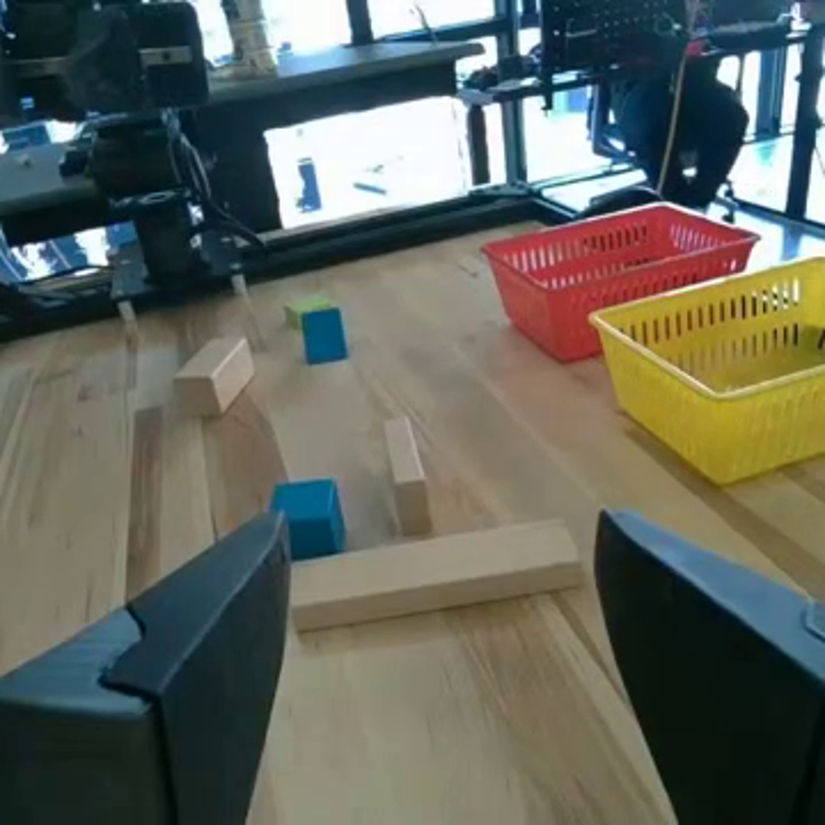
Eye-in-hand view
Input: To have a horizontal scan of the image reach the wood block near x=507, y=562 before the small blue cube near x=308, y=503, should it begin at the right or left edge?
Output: Right
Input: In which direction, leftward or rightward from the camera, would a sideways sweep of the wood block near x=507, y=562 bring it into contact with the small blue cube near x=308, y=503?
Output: Leftward
